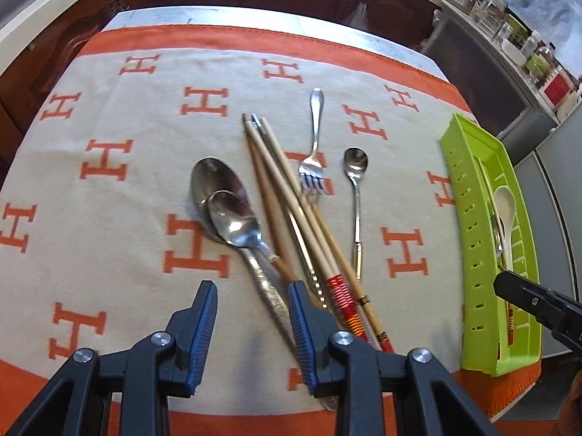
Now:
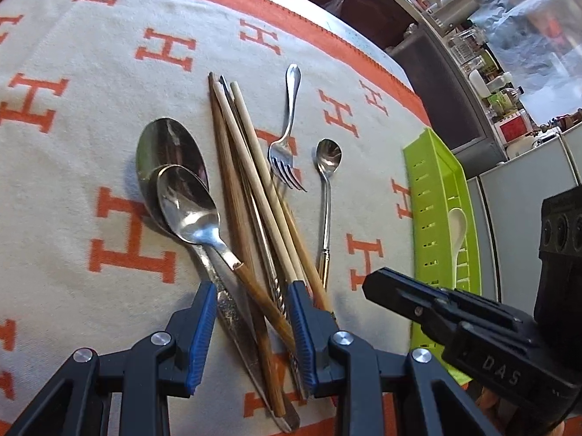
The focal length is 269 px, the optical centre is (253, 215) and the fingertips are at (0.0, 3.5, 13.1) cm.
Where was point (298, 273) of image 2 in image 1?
[332, 266]
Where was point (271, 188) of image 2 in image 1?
[302, 198]
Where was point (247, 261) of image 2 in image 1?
[285, 258]
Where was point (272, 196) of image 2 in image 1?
[303, 204]
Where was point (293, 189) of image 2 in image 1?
[325, 195]
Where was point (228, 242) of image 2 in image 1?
[271, 245]
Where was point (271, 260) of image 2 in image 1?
[308, 256]
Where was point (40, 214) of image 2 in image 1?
[124, 237]
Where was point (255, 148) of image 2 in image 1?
[286, 167]
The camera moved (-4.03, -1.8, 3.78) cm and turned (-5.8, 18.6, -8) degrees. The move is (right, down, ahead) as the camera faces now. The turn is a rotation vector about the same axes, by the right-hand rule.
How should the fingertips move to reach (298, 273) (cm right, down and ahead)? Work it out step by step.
Same point in image 1: (332, 266)
Lens distortion: small
Corrected for the turn = (332, 266) rotated by (5.8, -18.6, 8) degrees = (237, 241)
Shift in x = 237 - 298 = -61 px
Pixels from centre = 237 - 253 = -16 px
Depth = (focal length * move right - pixels from centre * move ahead) / shift = (269 * (-4.03) - (-16) * 3.78) / (-61) = (-1084.07 - (-60.48)) / (-61) = -1023.59 / (-61) = 16.8 cm
Right of the camera = (x - centre x) * depth / focal length = (298 - 253) * 16.8 / 269 = 2.8 cm
Down from the camera = (y - centre y) * depth / focal length = (273 - 215) * 16.8 / 269 = 3.6 cm
From the fingertips = (right, down, depth) - fingertips = (2.8, 3.6, 16.8) - (0.0, 3.5, 13.1) = (2.8, 0.1, 3.7) cm
Between the fingers? no
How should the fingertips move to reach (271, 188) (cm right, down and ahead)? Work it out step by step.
Same point in image 1: (302, 198)
Lens distortion: small
Corrected for the turn = (302, 198) rotated by (5.8, -18.6, 8) degrees = (218, 171)
Shift in x = 218 - 271 = -53 px
Pixels from centre = 218 - 253 = -35 px
Depth = (focal length * move right - pixels from centre * move ahead) / shift = (269 * (-4.03) - (-35) * 3.78) / (-53) = (-1084.07 - (-132.3)) / (-53) = -951.77 / (-53) = 18.0 cm
Right of the camera = (x - centre x) * depth / focal length = (271 - 253) * 18.0 / 269 = 1.2 cm
Down from the camera = (y - centre y) * depth / focal length = (188 - 215) * 18.0 / 269 = -1.8 cm
From the fingertips = (right, down, depth) - fingertips = (1.2, -1.8, 18.0) - (0.0, 3.5, 13.1) = (1.2, -5.3, 4.9) cm
Between the fingers? no
